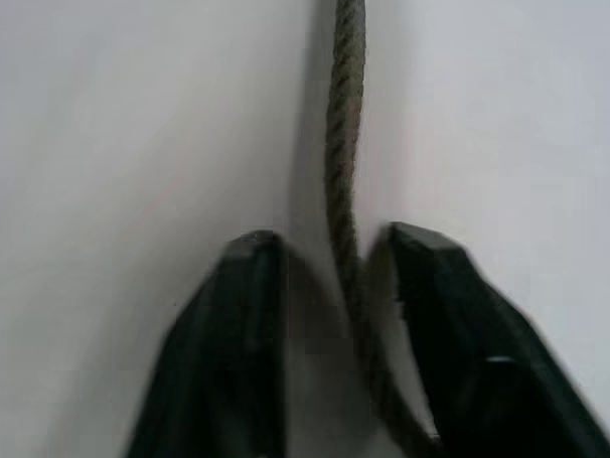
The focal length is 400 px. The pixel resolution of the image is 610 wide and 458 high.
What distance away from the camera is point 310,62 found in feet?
0.365

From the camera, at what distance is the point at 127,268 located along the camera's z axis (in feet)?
0.314

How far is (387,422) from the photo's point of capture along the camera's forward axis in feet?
0.233

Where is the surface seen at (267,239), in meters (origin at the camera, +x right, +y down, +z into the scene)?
(-0.008, 0.002, 0.082)

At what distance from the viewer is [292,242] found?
0.096m

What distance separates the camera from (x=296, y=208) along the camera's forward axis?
98mm

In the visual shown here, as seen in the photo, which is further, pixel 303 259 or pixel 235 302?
pixel 303 259

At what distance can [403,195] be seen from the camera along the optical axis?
100 mm

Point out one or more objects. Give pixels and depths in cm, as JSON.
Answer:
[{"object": "woven braided belt", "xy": [345, 135], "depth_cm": 9.1}]

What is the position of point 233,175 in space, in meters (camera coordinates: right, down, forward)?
(-0.019, -0.014, 0.103)

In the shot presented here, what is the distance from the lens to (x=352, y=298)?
0.082 meters

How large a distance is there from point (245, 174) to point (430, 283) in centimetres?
5.5

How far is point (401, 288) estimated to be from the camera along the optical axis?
81 millimetres

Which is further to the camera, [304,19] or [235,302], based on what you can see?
[304,19]

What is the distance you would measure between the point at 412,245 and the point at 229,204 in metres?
0.047

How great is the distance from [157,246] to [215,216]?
0.053 ft

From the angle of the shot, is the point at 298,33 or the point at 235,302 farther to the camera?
the point at 298,33

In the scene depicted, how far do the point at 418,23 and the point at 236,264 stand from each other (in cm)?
9.5
